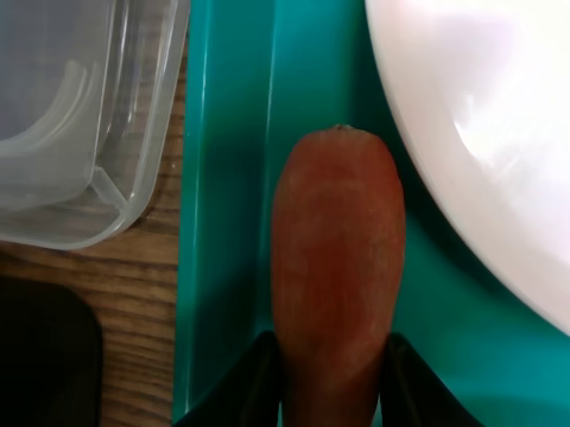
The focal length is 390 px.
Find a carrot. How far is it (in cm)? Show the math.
Pixel: (339, 225)
Endpoints: (272, 276), (400, 276)
Size in the image = 400 - 272 = 128 px
Real size: about 2.6 cm
Distance from the camera = focal length * real size / size in the image = 390 * 2.6 / 128 = 7.9 cm
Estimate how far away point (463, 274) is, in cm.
10.1
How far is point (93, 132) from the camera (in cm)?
10.4
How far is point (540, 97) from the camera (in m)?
0.09
